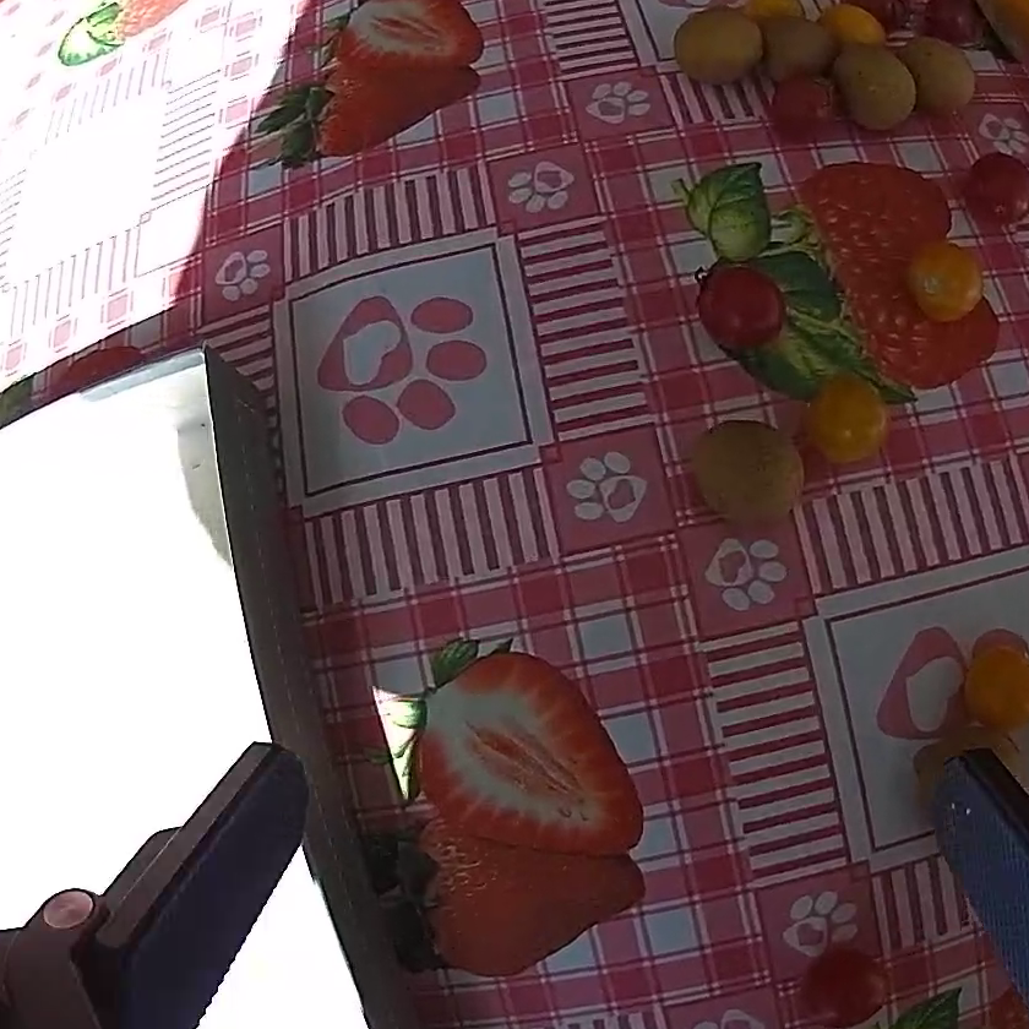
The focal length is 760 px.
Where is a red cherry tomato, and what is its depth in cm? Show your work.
Pixel: (741, 306)
Opposite edges: (697, 306), (783, 306)
Span in pixels = 783 - 697 = 86 px
Real span: about 2.2 cm
Distance = focal length * real span / span in pixels = 760 * 2.2 / 86 = 19.4 cm
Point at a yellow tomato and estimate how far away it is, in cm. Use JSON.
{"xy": [1007, 689], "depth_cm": 16.3}
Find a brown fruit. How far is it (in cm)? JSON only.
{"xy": [877, 91], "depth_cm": 18.6}
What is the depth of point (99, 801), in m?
0.177
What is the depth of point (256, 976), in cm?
16.8
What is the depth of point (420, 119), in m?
0.211
